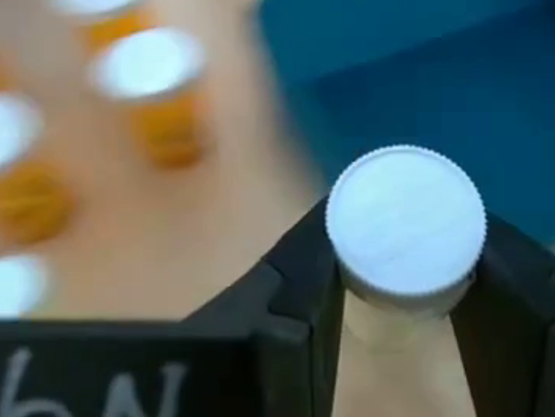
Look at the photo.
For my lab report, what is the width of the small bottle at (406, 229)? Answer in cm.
2.4 cm
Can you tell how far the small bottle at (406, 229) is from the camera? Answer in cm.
8.1 cm
